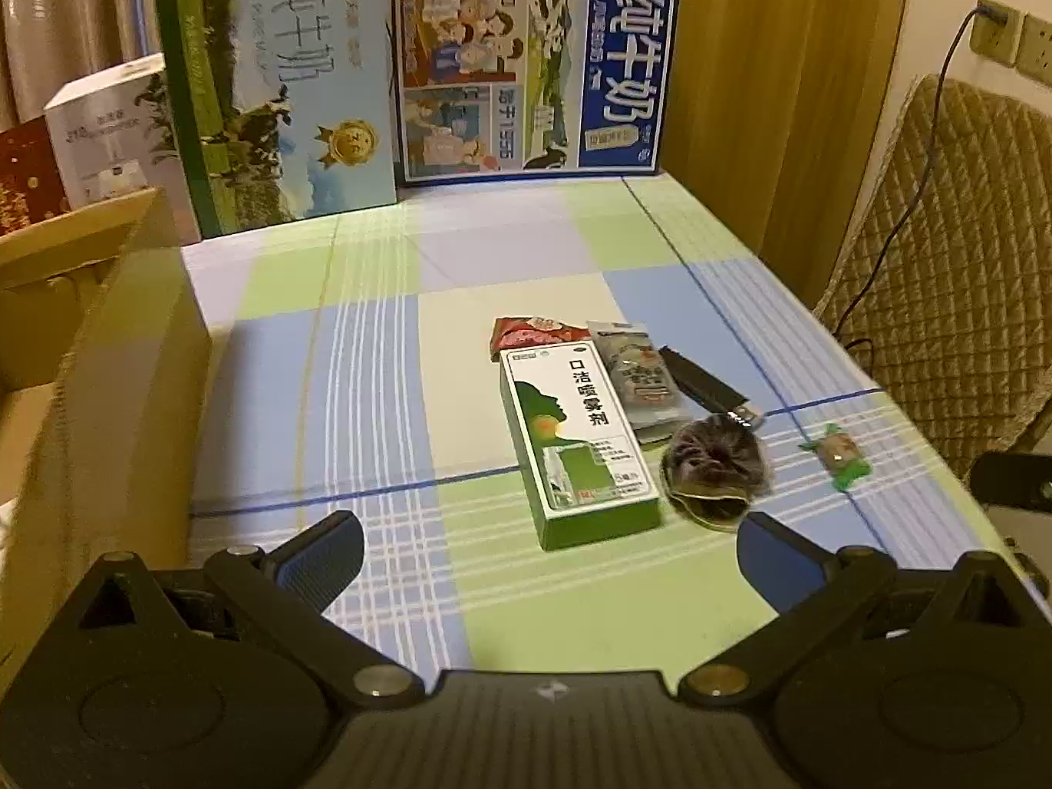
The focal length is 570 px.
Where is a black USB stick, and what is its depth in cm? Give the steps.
Pixel: (709, 382)
Edge pixels: (664, 362), (759, 425)
Apparent size = sqrt((759 - 664)^2 + (425 - 362)^2) = 114 px
Real size: about 7.3 cm
Depth = focal length * real size / apparent size = 570 * 7.3 / 114 = 36.5 cm
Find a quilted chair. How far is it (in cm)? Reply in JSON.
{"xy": [981, 259], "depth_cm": 59.3}
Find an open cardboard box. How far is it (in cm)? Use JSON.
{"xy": [68, 367], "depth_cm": 15.5}
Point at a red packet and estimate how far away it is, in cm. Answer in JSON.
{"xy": [529, 332], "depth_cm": 36.5}
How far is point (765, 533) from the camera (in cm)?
11.6
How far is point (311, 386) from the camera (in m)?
0.345
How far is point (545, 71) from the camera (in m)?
0.509
